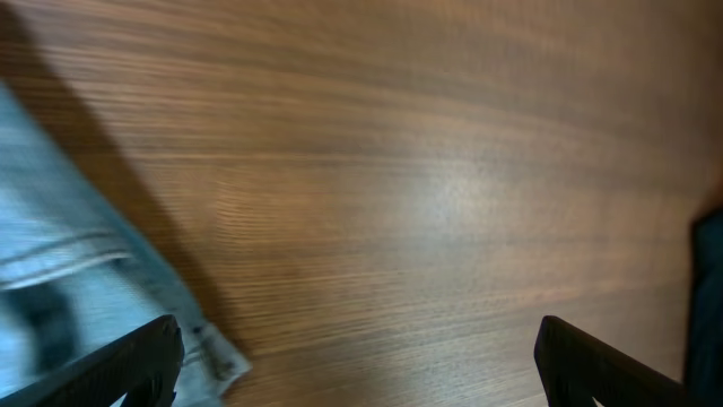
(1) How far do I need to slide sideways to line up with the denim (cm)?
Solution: left by 12.3
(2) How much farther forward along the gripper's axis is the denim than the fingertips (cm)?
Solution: 5.9
